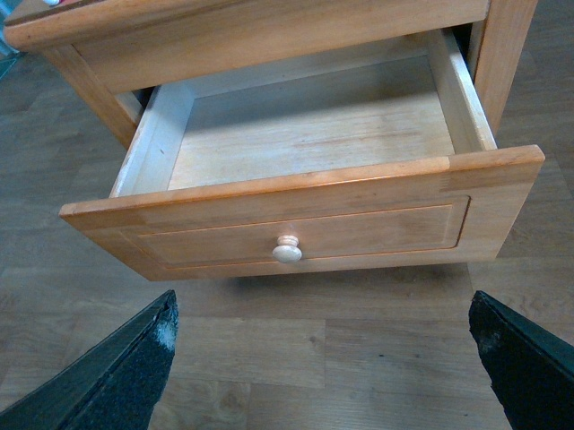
- camera range to the knob located at 288,251 (mm): 299
- camera range to the spot at 199,401 (mm): 592
- camera range to the spot at 481,81 (mm): 349
- camera range to the spot at 245,48 (mm): 332
